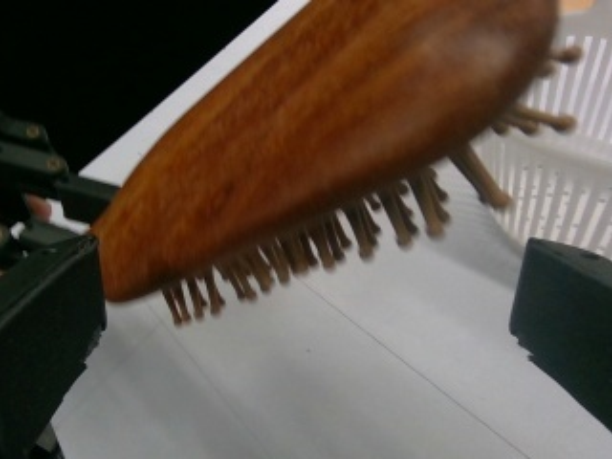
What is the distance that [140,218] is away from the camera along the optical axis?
10.5cm

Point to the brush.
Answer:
[322,144]

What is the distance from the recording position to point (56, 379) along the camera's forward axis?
0.068 m

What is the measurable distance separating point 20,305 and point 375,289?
239mm

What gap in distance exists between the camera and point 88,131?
1.096 meters

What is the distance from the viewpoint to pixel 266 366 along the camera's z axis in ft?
0.887

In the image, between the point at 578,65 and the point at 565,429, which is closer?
the point at 565,429

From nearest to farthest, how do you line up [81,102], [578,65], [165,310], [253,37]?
[578,65] < [165,310] < [253,37] < [81,102]

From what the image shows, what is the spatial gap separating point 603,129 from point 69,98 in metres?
1.133

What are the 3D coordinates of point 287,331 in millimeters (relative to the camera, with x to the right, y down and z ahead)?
(-13, 69, 280)

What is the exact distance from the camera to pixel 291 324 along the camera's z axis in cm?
28.2

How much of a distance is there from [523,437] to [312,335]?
12.2 centimetres

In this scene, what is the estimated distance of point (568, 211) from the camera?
208mm

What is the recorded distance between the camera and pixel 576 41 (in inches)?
9.29

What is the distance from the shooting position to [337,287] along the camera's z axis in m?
0.287

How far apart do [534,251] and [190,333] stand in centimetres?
25.9

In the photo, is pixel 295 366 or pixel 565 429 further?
pixel 295 366

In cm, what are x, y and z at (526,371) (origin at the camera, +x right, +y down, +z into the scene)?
(11.5, 7.5, 22.8)
